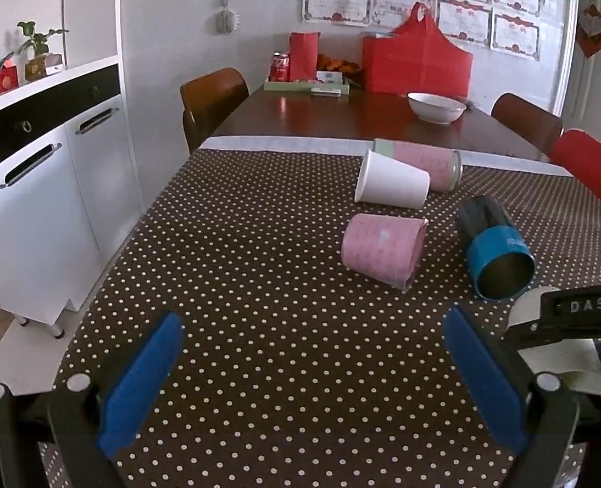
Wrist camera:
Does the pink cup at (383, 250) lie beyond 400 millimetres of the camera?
Nope
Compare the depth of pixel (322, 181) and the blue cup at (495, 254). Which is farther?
Pixel (322, 181)
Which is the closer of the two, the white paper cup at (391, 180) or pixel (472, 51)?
The white paper cup at (391, 180)
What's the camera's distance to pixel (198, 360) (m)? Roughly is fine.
0.25 metres
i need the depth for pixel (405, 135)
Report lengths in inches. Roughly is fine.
29 inches
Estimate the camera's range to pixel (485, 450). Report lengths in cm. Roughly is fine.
18 centimetres
